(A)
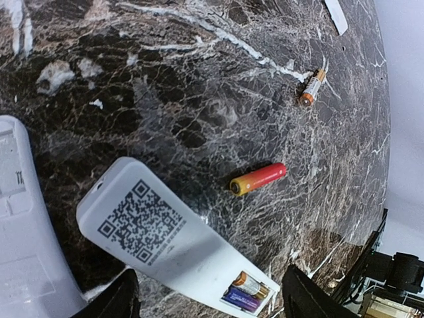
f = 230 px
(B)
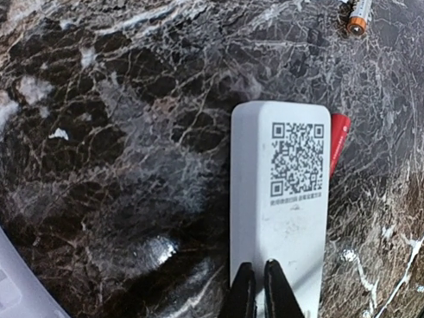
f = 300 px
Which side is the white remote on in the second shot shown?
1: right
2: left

1: right

